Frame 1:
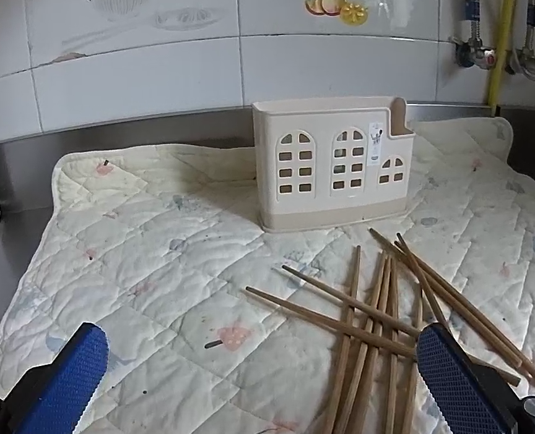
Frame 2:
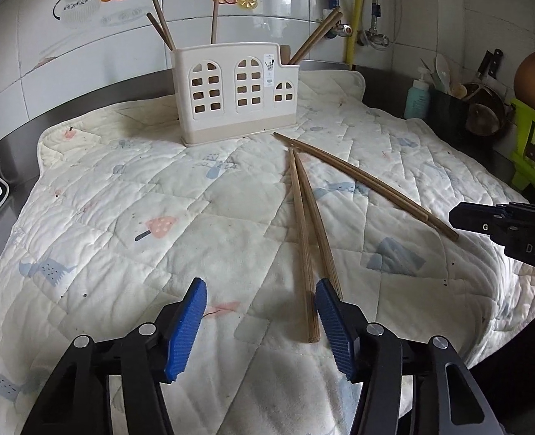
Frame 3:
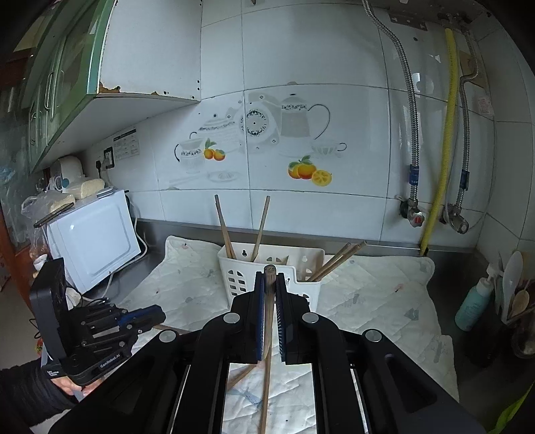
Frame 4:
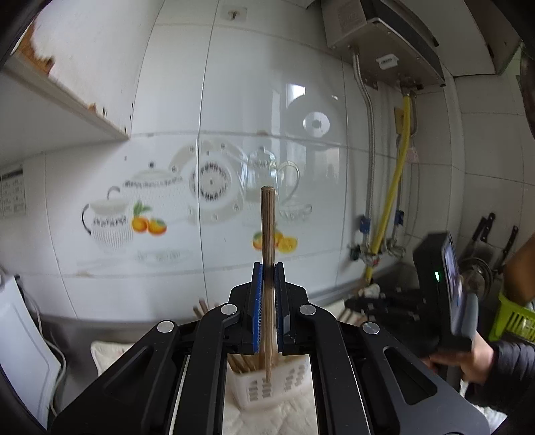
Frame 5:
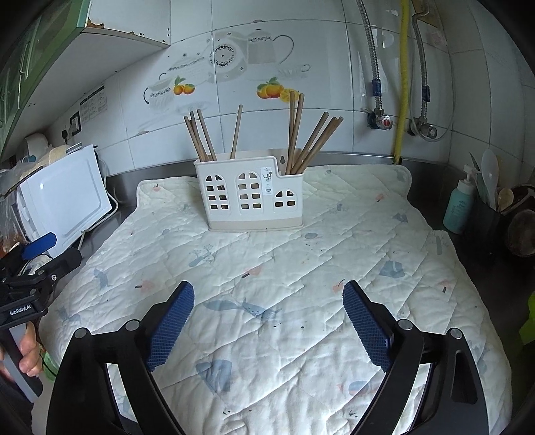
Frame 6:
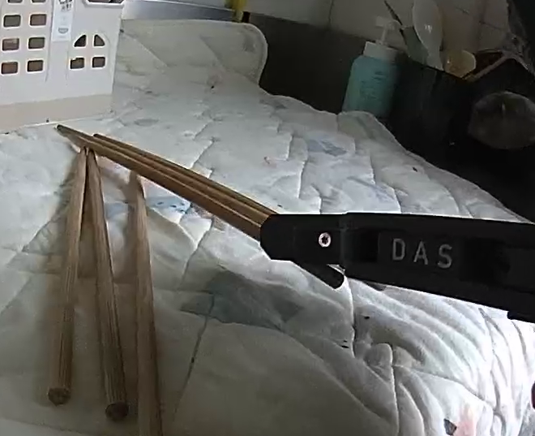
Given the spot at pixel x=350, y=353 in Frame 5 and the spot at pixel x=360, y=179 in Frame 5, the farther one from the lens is the spot at pixel x=360, y=179 in Frame 5.
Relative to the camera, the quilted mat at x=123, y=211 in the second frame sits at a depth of 20 cm.
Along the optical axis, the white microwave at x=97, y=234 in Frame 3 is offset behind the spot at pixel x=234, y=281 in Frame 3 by 9 cm.
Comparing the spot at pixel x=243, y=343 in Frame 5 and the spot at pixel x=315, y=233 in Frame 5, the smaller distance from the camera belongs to the spot at pixel x=243, y=343 in Frame 5.
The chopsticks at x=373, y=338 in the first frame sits 28 cm from the camera.
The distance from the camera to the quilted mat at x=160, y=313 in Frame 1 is 32 cm.
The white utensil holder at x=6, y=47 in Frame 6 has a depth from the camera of 33 cm.
